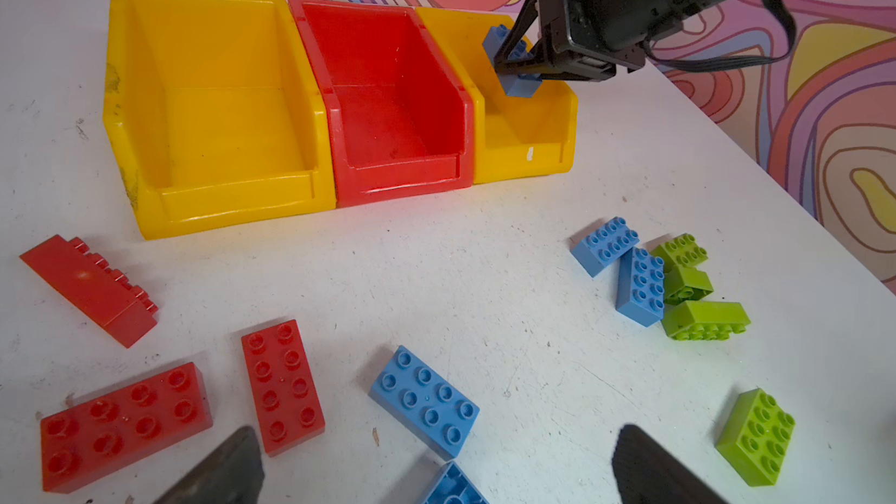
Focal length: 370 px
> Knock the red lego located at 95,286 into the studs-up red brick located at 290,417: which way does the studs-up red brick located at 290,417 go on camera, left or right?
Right.
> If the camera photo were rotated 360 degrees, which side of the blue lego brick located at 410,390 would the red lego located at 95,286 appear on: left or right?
Left.
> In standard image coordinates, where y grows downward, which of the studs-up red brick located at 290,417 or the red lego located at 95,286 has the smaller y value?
The red lego.
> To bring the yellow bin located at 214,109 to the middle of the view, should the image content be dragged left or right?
Right.
